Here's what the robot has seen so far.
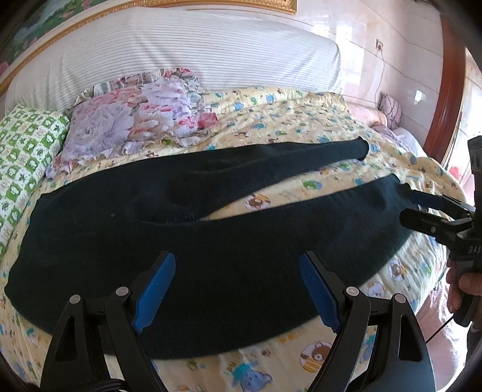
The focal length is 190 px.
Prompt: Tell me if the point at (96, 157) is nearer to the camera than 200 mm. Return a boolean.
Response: false

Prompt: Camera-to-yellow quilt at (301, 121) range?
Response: approximately 446 mm

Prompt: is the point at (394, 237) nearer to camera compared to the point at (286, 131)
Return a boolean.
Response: true

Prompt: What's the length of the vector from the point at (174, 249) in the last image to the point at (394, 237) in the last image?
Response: approximately 260 mm

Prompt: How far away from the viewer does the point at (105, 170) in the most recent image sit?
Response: approximately 275 mm

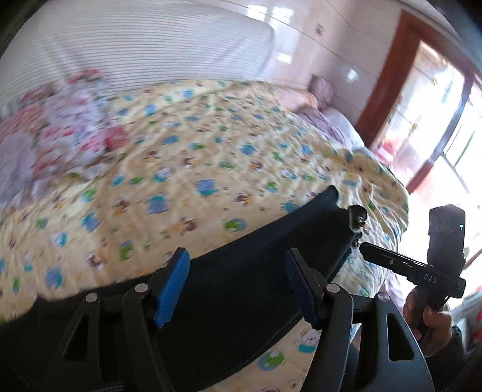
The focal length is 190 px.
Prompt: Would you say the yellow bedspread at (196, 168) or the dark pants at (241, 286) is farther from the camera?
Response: the yellow bedspread

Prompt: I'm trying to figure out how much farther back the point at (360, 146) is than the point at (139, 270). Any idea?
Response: approximately 1057 mm

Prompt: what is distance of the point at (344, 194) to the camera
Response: approximately 328 mm

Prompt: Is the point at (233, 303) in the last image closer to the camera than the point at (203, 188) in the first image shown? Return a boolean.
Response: true

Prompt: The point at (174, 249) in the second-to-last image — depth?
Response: approximately 179 mm

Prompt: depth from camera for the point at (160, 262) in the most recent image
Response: approximately 191 mm

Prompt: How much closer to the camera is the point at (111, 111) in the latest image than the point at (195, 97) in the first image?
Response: 141 mm

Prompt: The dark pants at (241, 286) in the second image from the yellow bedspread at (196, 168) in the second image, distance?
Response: approximately 198 mm

